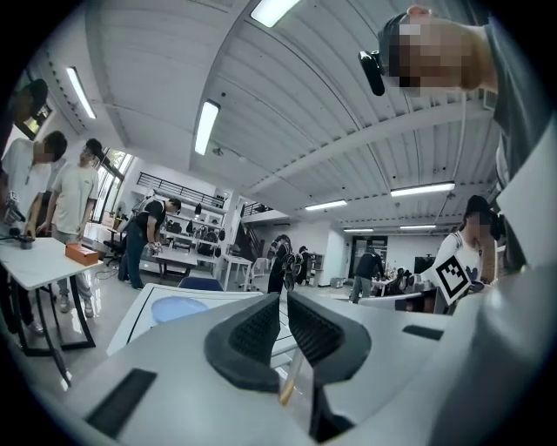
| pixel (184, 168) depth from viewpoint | 2.82 m. |
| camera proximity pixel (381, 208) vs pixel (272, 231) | Pixel (381, 208). |
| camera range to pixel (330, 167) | 2.33 m. |
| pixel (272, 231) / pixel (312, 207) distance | 2.71 m. |
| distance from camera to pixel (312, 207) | 3.33 m. |
